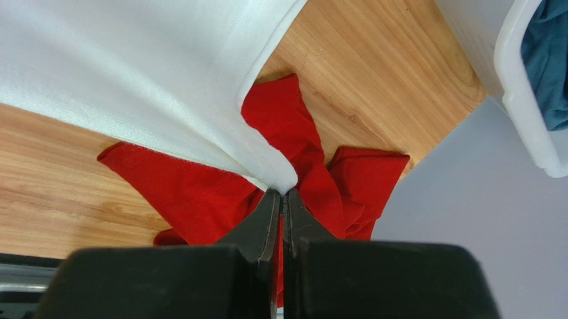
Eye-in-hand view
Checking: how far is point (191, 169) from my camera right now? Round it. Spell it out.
Twenty-five centimetres

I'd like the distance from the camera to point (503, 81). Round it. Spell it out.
Sixteen centimetres

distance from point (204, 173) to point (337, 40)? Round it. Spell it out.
Sixteen centimetres

